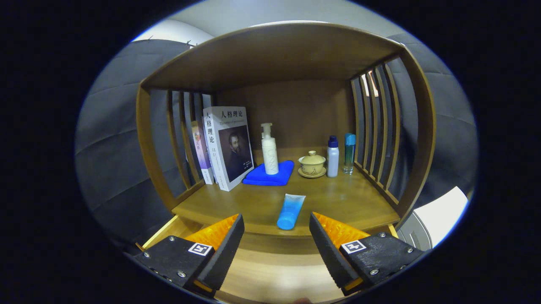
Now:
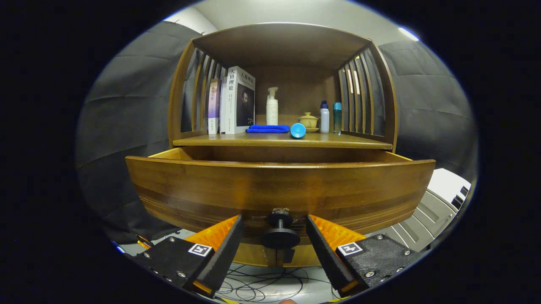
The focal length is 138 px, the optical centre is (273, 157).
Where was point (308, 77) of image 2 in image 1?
[312, 95]
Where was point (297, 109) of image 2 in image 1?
[301, 139]
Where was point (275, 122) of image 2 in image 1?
[275, 167]
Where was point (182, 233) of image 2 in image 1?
hidden
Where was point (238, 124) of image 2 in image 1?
[232, 178]
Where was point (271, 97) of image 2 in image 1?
[266, 135]
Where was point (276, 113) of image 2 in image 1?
[274, 157]
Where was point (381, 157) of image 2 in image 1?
hidden
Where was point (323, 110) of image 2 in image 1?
[331, 151]
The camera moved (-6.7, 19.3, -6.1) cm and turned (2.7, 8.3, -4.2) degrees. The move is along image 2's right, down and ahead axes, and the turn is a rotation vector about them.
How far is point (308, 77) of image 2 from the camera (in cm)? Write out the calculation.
Same point in image 1: (312, 95)
Lens distortion: too large to triangulate
Depth ≈ 50.3 cm
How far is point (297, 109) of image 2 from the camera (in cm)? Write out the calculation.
Same point in image 1: (301, 139)
Lens distortion: too large to triangulate
Depth ≈ 55.0 cm
